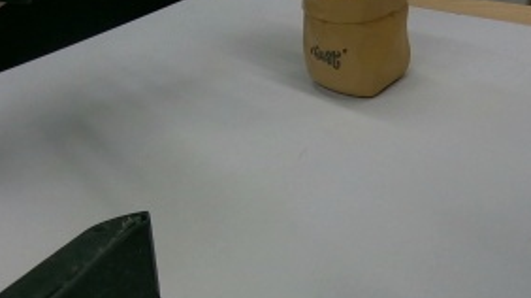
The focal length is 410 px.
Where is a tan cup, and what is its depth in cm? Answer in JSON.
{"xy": [356, 36], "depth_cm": 28.4}
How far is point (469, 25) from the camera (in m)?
0.39
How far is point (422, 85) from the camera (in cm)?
31.5
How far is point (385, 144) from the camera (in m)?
0.27
